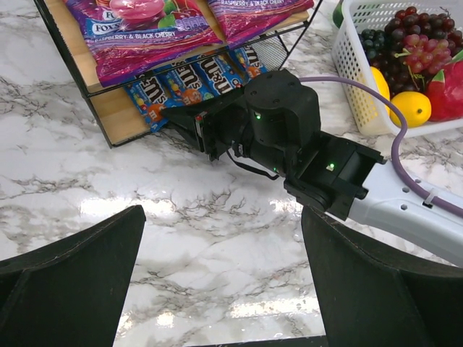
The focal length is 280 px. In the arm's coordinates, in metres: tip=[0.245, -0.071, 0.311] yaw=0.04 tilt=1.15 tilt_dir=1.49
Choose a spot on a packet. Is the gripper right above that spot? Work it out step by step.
Packet: at (132, 36)
Spot straight below the gripper: (180, 237)
Offset right in the picture ≈ -0.067 m
Offset up in the picture ≈ 0.181 m
Picture right, in the arm's axes = (cos(yaw), sin(yaw)) = (cos(0.04), sin(0.04)) = (0.999, 0.040)
Picture up, in the arm's axes = (-sin(yaw), cos(yaw)) = (-0.040, 0.999)
Move = offset right × picture right + offset up × picture up = -0.067 × (0.999, 0.040) + 0.181 × (-0.040, 0.999) = (-0.074, 0.178) m
New position = tip + move = (0.245, -0.071) + (-0.074, 0.178) = (0.171, 0.107) m
Distance to move = √((-0.074)² + 0.178²) = 0.193 m
Lined up (within 0.02 m)? 0.193 ≥ 0.02, so no
